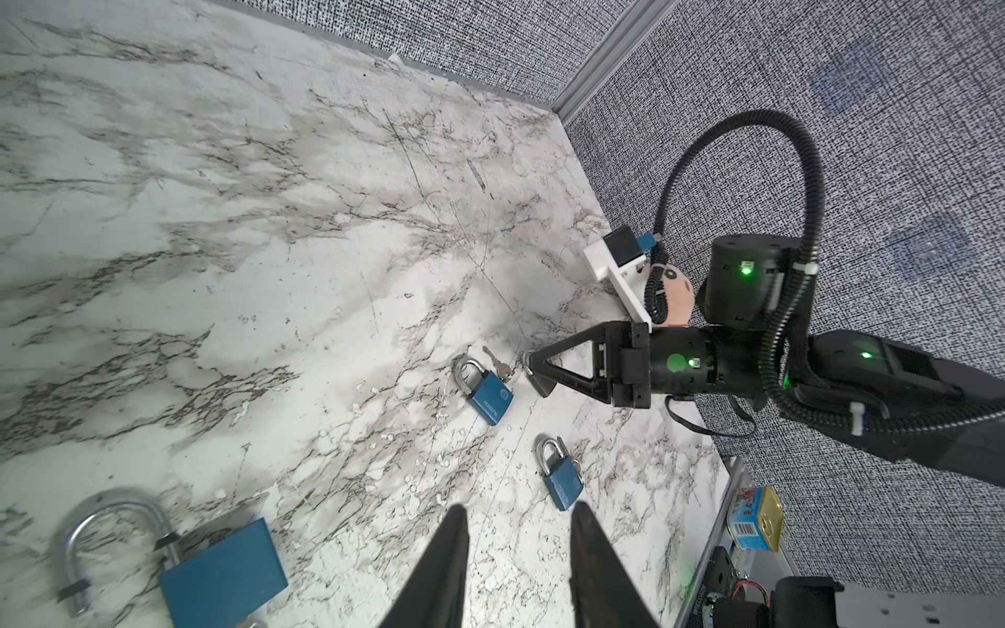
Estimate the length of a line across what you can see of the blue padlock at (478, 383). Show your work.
Physical span ≈ 6.4 cm
Opposite edges: (457, 360), (504, 412)
Span in pixels = √((504 - 457)² + (412 - 360)²) = 70 px
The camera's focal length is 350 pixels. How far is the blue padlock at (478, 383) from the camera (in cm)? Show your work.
Distance = focal length · physical span / span in pixels = 350 · 6.4 / 70 = 32.0 cm
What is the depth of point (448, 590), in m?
0.07
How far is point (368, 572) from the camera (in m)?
0.23
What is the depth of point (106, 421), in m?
0.19
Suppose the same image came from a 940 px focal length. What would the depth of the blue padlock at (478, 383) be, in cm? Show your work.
Distance = focal length · physical span / span in pixels = 940 · 6.4 / 70 = 85.9 cm
